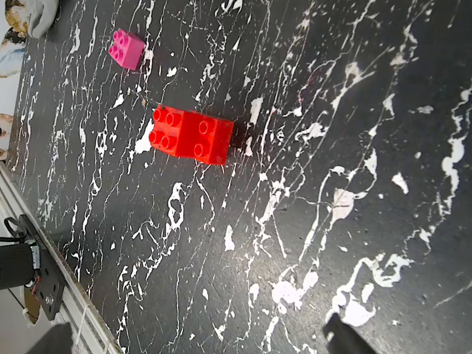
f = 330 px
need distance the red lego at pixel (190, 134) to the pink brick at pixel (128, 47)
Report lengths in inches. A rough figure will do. Around 7 in.
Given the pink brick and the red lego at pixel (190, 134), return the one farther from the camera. The pink brick.
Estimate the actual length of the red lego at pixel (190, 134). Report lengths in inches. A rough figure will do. Around 2 in.
